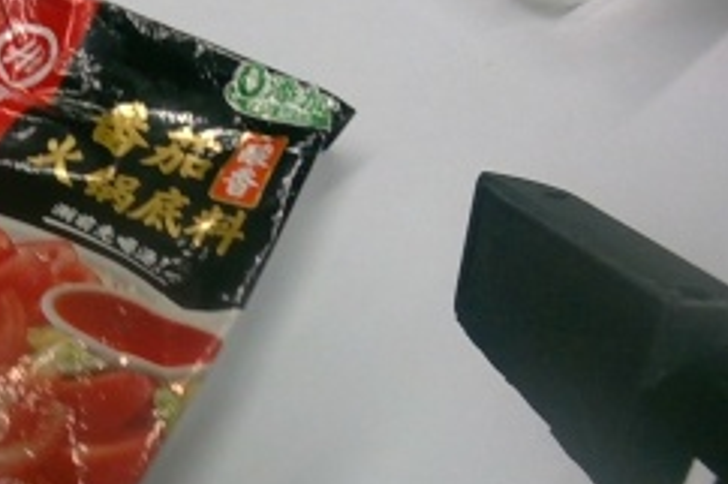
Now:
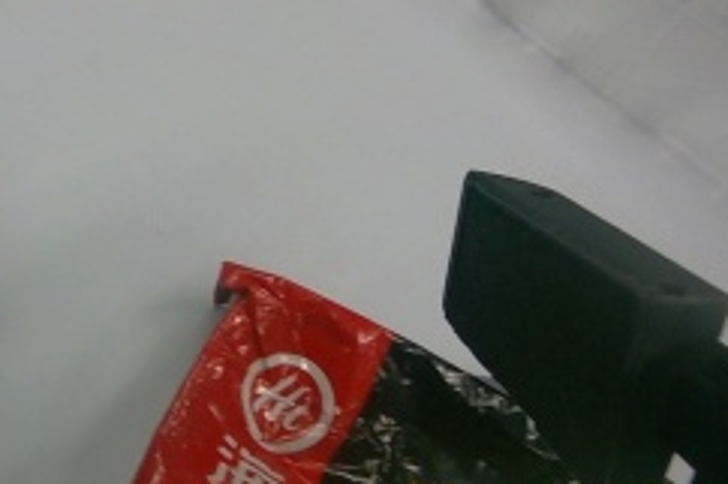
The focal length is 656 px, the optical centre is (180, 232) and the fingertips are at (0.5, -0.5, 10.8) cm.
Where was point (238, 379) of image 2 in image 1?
out of view
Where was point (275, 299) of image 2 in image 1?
out of view
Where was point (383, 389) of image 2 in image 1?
[92, 36]
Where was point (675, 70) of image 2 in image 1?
out of view
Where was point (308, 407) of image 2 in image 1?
[42, 57]
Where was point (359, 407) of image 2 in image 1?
[74, 50]
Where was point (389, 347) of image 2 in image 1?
[97, 8]
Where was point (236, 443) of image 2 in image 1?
out of view
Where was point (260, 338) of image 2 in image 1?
[8, 15]
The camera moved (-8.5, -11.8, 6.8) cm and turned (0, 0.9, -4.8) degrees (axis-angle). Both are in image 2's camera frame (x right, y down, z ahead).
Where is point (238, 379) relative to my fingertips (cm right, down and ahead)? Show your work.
Match in image 1: out of view, so can't triangulate
Depth by eye ~ 17.4 cm
Right of the camera = (x - centre x) * depth / focal length = (238 - 180) * 17.4 / 656 = 1.5 cm
Down from the camera = (y - centre y) * depth / focal length = (379 - 232) * 17.4 / 656 = 3.9 cm
From the fingertips = (right, down, depth) - fingertips = (1.5, 3.9, 17.4) - (0.5, -0.5, 10.8) = (1.0, 4.4, 6.6) cm
Between the fingers? no
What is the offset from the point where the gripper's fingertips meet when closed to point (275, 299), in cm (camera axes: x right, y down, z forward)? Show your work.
Match in image 1: out of view, so can't triangulate
Depth by eye ~ 18.2 cm
Right of the camera = (x - centre x) * depth / focal length = (275 - 180) * 18.2 / 656 = 2.6 cm
Down from the camera = (y - centre y) * depth / focal length = (299 - 232) * 18.2 / 656 = 1.9 cm
From the fingertips = (right, down, depth) - fingertips = (2.6, 1.9, 18.2) - (0.5, -0.5, 10.8) = (2.1, 2.4, 7.4) cm
Between the fingers? no
